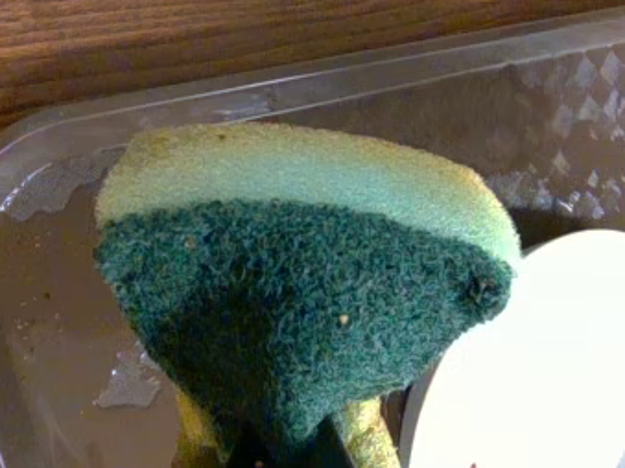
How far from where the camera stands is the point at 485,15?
0.254 m

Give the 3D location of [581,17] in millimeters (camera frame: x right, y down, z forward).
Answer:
(117, -94, 262)

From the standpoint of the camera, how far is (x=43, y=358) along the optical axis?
0.189m

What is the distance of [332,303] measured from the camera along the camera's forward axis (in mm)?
82

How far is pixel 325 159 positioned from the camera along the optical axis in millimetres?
85

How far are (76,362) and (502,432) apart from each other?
0.643 ft

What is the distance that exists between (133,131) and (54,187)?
30 millimetres

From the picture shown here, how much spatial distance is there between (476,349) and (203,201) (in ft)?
0.699

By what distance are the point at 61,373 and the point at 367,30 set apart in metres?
0.165

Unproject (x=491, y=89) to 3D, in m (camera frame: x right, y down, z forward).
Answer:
(0.076, -0.061, 0.256)

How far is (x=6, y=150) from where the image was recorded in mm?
164

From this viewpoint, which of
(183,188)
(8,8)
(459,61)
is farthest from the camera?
(459,61)

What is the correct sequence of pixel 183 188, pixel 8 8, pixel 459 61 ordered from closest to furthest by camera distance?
pixel 183 188, pixel 8 8, pixel 459 61

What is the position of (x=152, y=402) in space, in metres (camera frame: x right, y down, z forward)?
(-0.056, 0.059, 0.207)

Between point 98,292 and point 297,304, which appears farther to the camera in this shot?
point 98,292

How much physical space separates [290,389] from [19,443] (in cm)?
14.7

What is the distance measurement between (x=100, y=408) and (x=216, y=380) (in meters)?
0.136

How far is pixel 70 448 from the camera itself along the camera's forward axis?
0.197 meters

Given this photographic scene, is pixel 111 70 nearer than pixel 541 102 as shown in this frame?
Yes

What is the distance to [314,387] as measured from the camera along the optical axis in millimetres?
82

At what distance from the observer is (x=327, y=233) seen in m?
0.081

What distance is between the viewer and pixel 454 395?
26.5cm

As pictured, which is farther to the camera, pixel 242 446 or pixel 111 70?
pixel 111 70
